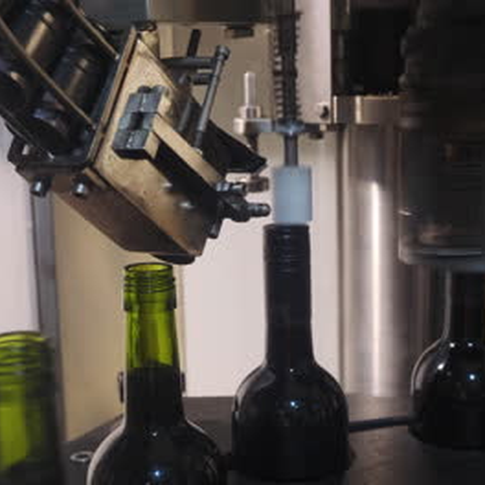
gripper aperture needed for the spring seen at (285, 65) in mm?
14
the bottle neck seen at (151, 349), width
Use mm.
28
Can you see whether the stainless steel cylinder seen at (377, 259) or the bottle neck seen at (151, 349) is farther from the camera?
stainless steel cylinder
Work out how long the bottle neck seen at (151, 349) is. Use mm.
93
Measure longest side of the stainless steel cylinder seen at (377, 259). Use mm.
237
